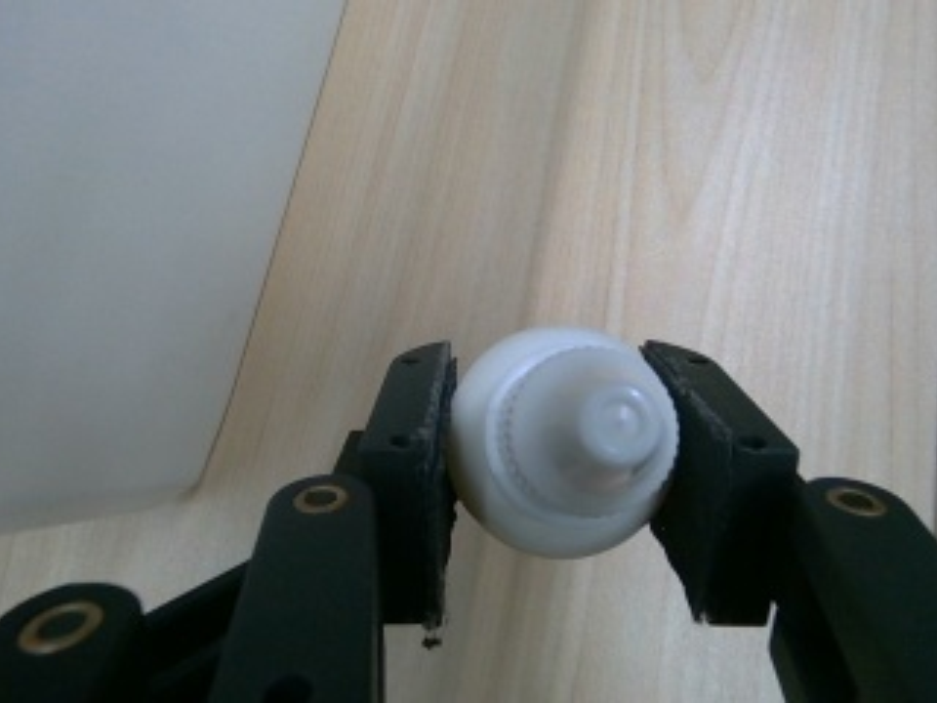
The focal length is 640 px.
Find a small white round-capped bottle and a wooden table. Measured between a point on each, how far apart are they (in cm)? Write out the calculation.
Small white round-capped bottle: at (560, 455), depth: about 7.9 cm
Wooden table: at (692, 177), depth: about 16.4 cm
Offset in the image plane: about 7.2 cm
Depth offset = 16.4 - 7.9 = 8.5 cm
Total distance = sqrt(offset in the image plane^2 + depth offset^2) = sqrt(7.2^2 + 8.5^2) = 11.1 cm
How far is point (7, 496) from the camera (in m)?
0.09
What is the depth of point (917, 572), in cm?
5.8
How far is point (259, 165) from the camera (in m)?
0.14
